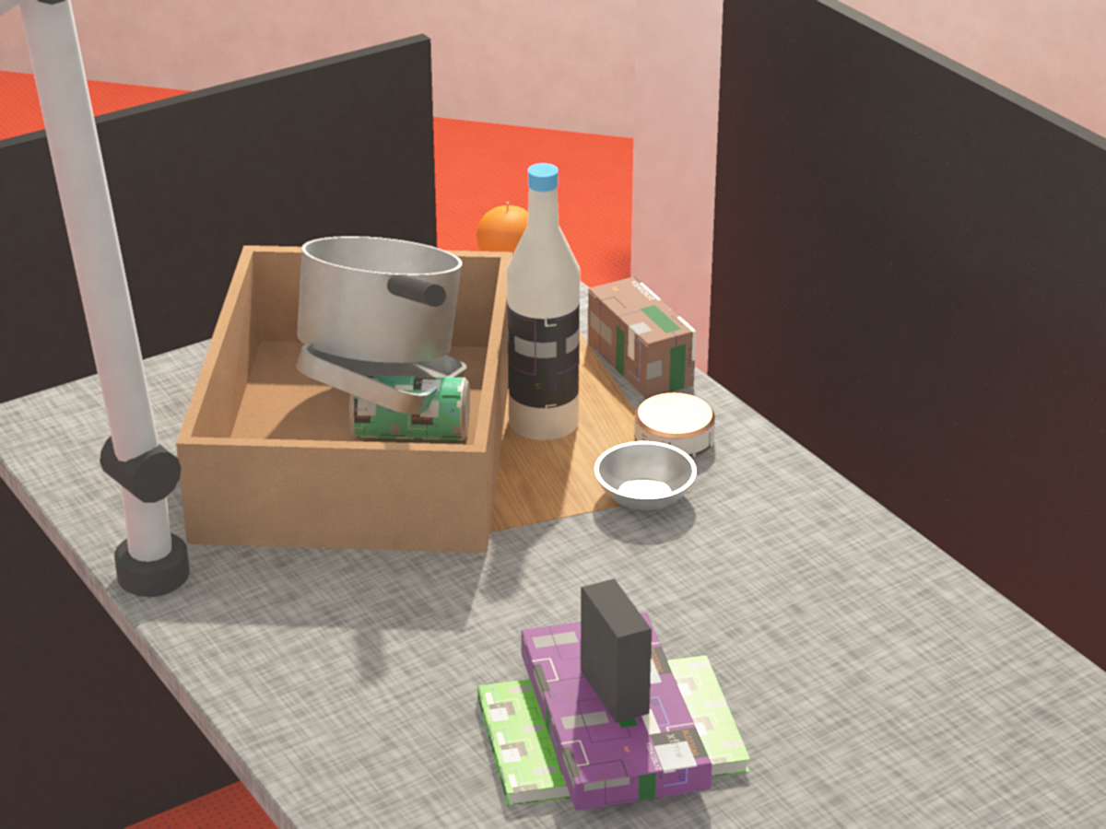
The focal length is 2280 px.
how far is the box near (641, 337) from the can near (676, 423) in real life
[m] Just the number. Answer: 0.13
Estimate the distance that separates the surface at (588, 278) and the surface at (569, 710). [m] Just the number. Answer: 2.62
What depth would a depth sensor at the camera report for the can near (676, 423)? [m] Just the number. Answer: 2.39
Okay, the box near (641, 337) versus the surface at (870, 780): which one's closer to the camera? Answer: surface at (870, 780)
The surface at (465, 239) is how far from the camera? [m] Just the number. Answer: 4.68
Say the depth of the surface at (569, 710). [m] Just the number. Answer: 1.98
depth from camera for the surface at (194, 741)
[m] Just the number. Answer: 3.21
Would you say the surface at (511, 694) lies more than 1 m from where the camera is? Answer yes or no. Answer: yes
